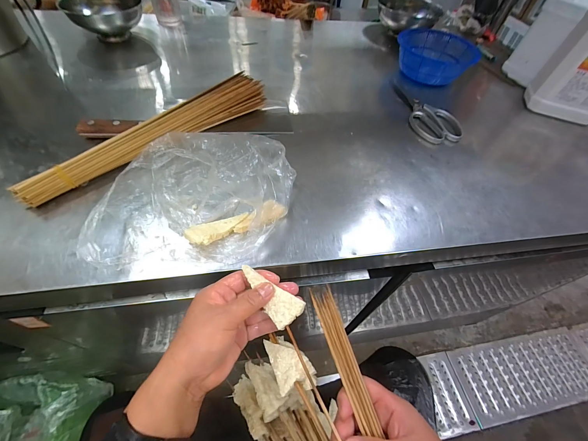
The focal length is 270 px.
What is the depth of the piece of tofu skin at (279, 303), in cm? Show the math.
Edges: (243, 265), (292, 322)
True span across the line of sight ≈ 7.6 cm
Apparent span = sqrt((292 - 243)^2 + (322 - 265)^2) = 75 px
Depth = focal length * true span / apparent span = 270 * 7.6 / 75 = 27.4 cm
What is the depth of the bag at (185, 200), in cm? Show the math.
Edges: (92, 209), (290, 201)
True span across the line of sight ≈ 25.1 cm
Apparent span = sqrt((290 - 92)^2 + (209 - 201)^2) = 198 px
Depth = focal length * true span / apparent span = 270 * 25.1 / 198 = 34.2 cm
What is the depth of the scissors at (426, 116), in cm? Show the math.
Edges: (393, 88), (461, 127)
True span across the line of sight ≈ 16.1 cm
Apparent span = sqrt((461 - 393)^2 + (127 - 88)^2) = 78 px
Depth = focal length * true span / apparent span = 270 * 16.1 / 78 = 55.7 cm
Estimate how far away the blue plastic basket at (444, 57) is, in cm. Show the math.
Edges: (398, 57), (481, 57)
True span across the line of sight ≈ 20.0 cm
Apparent span = 481 - 398 = 83 px
Depth = focal length * true span / apparent span = 270 * 20.0 / 83 = 65.1 cm
